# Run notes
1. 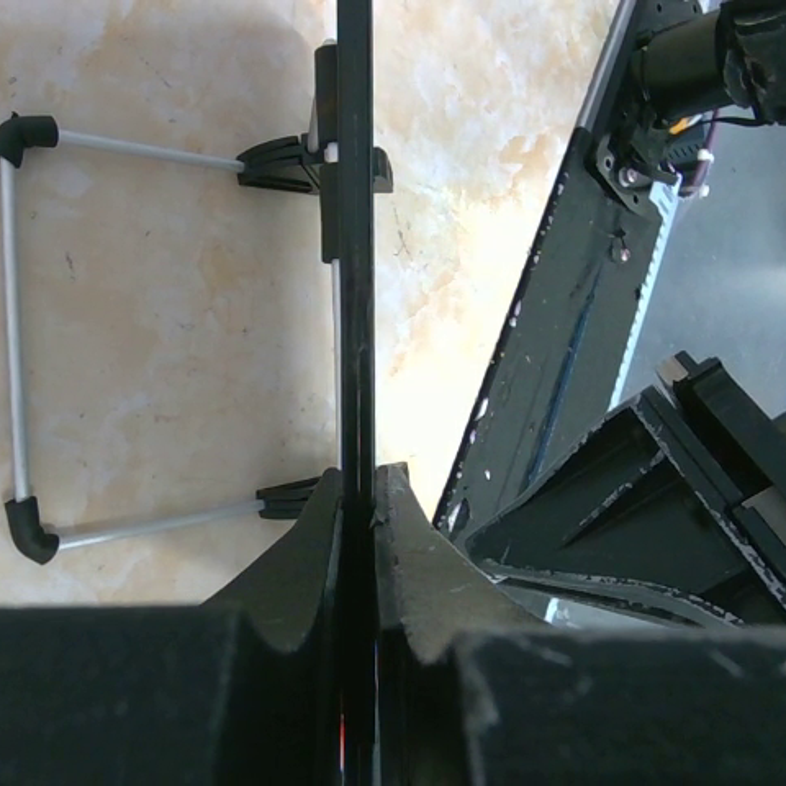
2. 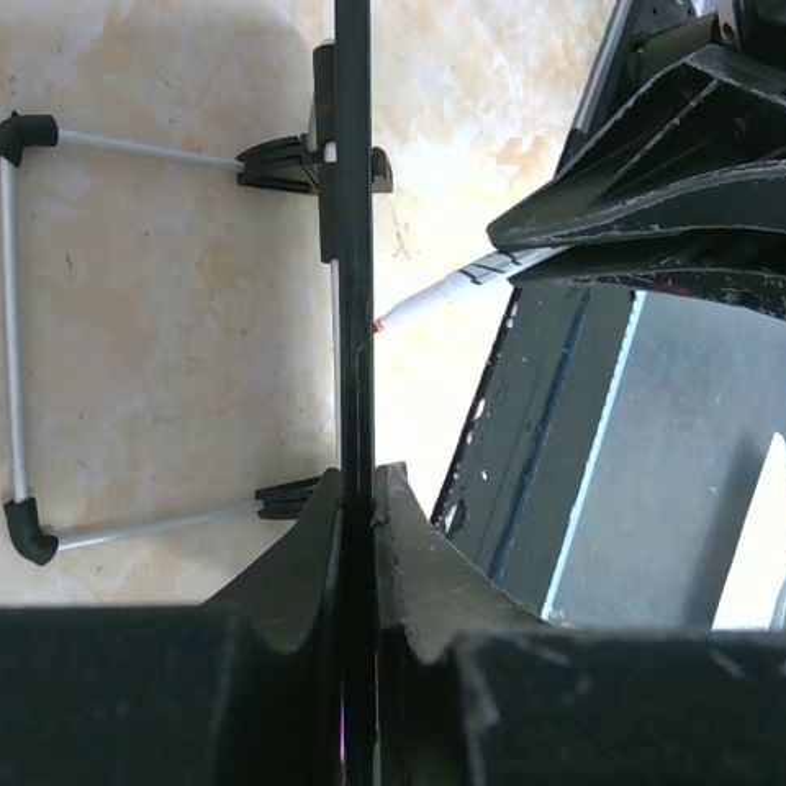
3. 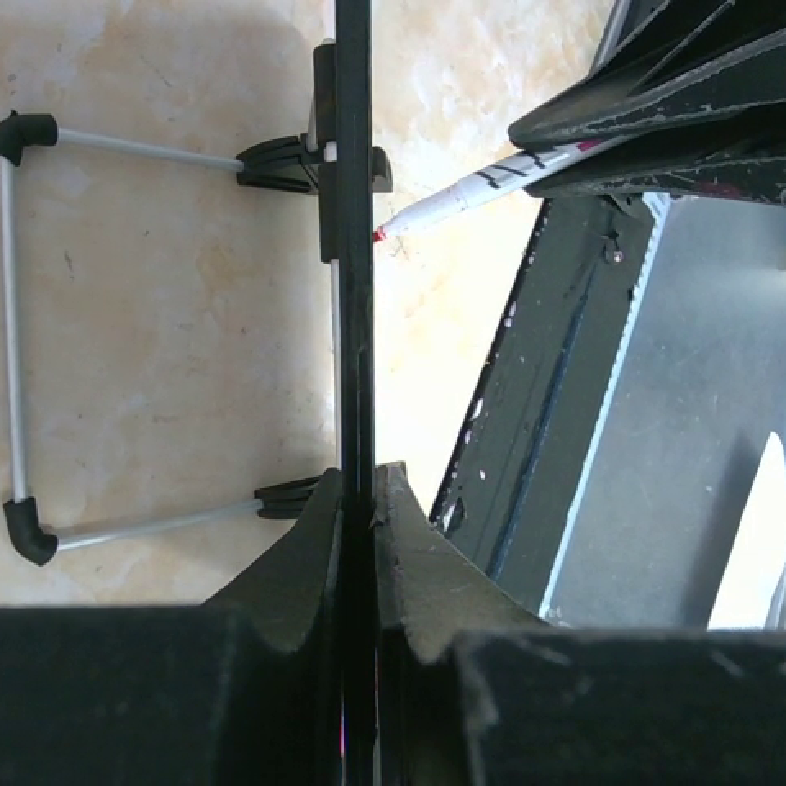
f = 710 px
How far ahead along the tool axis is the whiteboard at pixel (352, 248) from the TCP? Approximately 9mm.
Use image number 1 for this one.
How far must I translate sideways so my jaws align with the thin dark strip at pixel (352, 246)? That's 2mm left.
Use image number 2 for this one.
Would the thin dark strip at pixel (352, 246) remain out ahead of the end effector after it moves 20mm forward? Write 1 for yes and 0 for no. 0
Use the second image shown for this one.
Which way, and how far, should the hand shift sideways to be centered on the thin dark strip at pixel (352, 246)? That's 2mm left.
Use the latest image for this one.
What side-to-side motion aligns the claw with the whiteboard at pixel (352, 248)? Roughly 2mm left.
